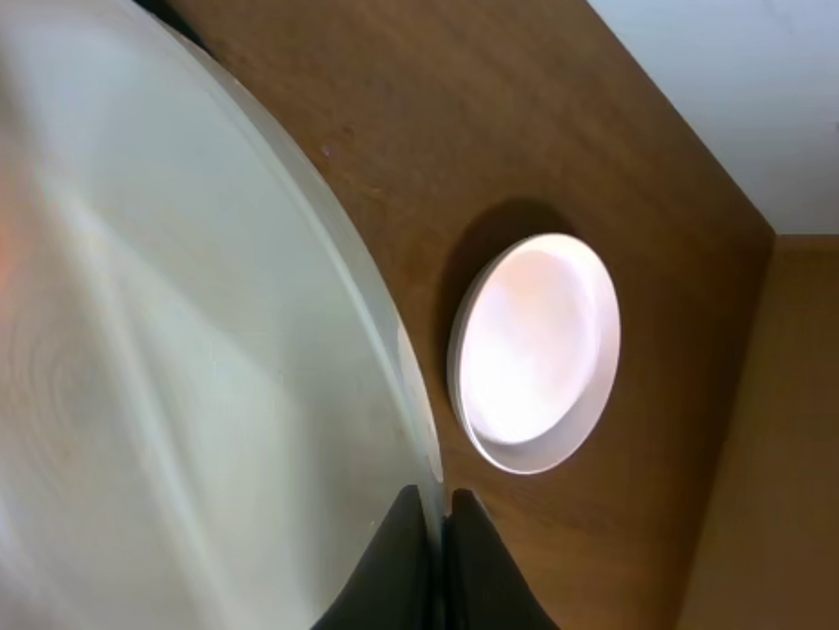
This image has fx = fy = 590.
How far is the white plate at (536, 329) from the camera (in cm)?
46.9
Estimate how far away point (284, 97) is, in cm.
33.0
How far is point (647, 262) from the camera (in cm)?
57.9
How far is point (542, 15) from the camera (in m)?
0.459
